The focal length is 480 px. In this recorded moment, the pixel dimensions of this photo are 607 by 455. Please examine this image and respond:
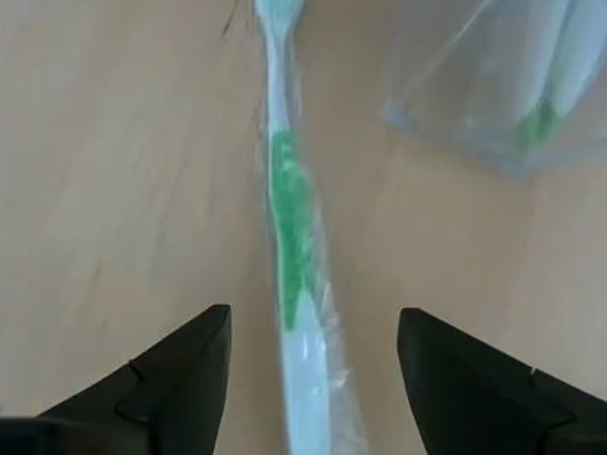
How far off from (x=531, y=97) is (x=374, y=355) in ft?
0.340

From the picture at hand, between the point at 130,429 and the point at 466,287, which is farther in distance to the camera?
the point at 466,287

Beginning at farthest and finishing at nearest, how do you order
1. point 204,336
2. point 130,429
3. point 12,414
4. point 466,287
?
point 466,287, point 12,414, point 204,336, point 130,429

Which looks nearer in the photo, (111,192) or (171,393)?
(171,393)

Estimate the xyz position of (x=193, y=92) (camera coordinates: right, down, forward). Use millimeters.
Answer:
(-36, -44, 154)

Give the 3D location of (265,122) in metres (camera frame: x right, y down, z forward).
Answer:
(-0.013, -0.034, 0.156)

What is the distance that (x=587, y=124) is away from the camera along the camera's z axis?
0.173 metres

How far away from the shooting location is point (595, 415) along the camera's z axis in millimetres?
63

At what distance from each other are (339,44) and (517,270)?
0.314ft

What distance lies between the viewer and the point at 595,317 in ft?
0.538

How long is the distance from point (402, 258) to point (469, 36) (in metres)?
0.082

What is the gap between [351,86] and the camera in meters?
0.162

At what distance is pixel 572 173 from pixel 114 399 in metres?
0.165

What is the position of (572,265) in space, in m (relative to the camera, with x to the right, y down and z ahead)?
(0.090, 0.013, 0.165)

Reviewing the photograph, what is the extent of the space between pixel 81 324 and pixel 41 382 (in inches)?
0.80

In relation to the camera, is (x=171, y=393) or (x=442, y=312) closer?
(x=171, y=393)

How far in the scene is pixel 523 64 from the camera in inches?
6.78

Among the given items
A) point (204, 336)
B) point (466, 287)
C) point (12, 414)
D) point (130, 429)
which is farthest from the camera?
point (466, 287)

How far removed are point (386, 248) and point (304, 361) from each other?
0.147 feet

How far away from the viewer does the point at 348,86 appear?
0.162 meters

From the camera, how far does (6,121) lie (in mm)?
144

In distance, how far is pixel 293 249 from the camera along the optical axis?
149 millimetres

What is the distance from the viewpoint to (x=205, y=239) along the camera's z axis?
14.8 cm
